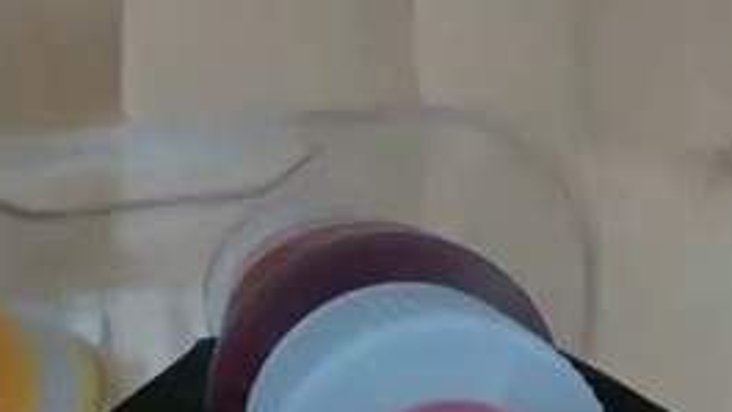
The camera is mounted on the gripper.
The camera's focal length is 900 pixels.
point column 40, row 200 camera distance (mm):
269
Distance (point column 675, row 261, point column 189, row 20) (mm):
167
point column 238, row 388 range from camera (mm):
82
point column 675, row 261 depth from viewpoint (mm):
272
point column 164, row 280 vs point column 147, row 407 nearer:
point column 147, row 407
closest between point column 352, row 297 and point column 189, row 20:
point column 352, row 297
